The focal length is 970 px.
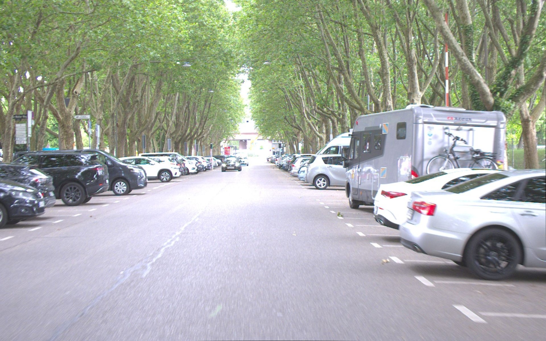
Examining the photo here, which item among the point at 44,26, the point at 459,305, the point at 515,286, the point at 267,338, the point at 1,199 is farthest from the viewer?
the point at 44,26

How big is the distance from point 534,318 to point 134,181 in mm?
31528

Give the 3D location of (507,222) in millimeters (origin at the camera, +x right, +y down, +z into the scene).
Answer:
(2969, 694, 12239)

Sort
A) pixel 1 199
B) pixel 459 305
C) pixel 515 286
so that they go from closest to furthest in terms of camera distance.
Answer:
pixel 459 305, pixel 515 286, pixel 1 199

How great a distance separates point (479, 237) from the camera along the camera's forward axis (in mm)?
12267

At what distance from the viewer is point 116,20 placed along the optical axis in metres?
48.3

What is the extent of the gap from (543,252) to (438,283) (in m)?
1.43

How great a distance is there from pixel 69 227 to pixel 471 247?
39.4ft

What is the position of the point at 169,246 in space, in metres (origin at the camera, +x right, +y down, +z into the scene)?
(-1.75, 1.36, 16.79)

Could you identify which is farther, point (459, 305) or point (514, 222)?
point (514, 222)

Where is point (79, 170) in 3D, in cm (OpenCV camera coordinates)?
(-634, 11, 3227)

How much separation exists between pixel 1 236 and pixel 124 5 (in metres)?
23.8

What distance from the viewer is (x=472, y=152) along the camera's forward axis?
75.5 ft

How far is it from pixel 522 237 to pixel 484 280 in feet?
2.40

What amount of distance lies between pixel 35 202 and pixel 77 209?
749 centimetres

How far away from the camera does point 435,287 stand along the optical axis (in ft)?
38.1

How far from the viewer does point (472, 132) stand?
23.1 meters

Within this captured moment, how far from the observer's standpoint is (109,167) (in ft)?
107

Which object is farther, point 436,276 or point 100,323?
point 436,276

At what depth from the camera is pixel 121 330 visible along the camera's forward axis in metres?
8.52

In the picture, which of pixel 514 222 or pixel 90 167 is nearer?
pixel 514 222

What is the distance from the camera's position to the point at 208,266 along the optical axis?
13.6 metres

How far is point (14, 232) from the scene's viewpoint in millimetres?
21095
